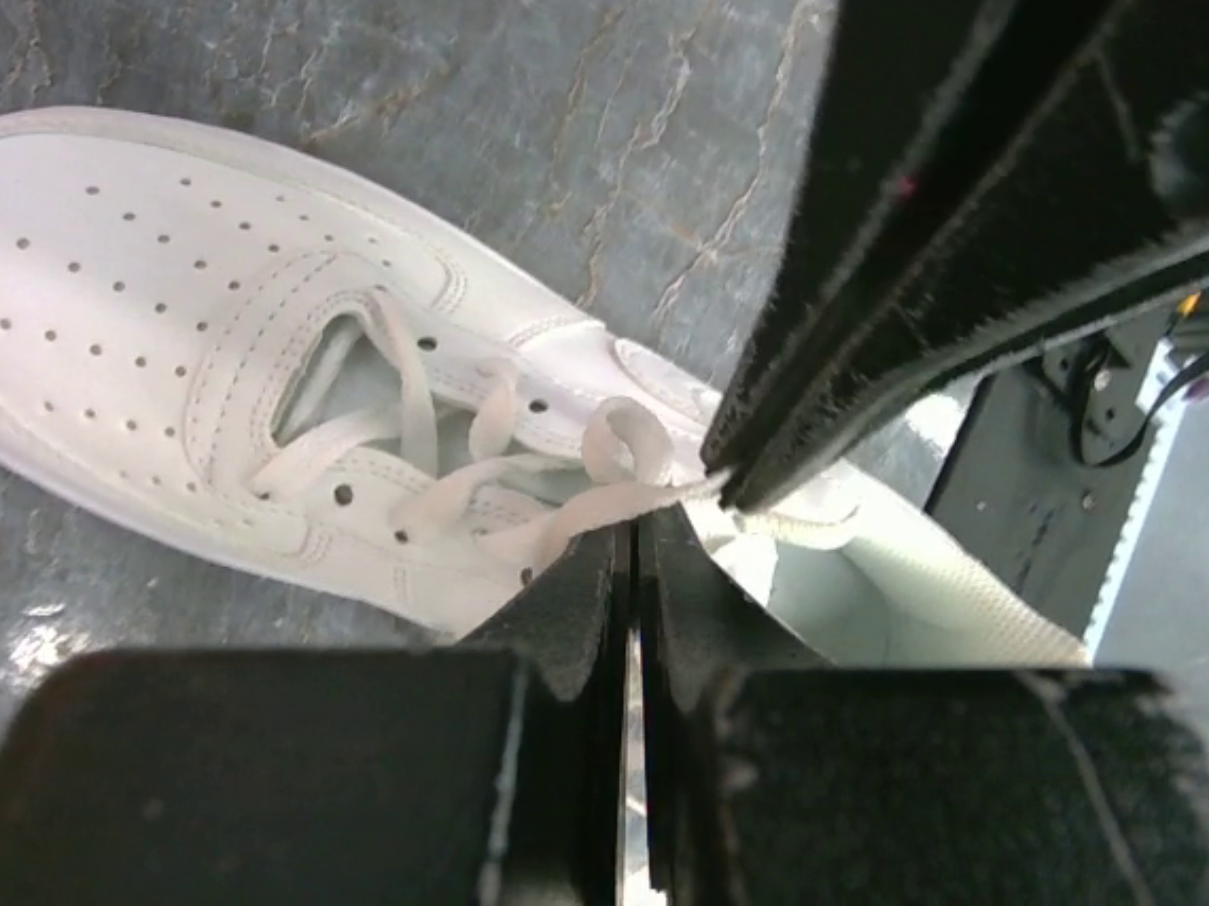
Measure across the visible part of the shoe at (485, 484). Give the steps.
Actual size ≈ 8.3 cm
Edges: (433, 627), (555, 296)
Apparent size = √((555 − 433)² + (627 − 296)²) = 353 px
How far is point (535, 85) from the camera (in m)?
0.255
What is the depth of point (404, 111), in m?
0.235
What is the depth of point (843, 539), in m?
0.170
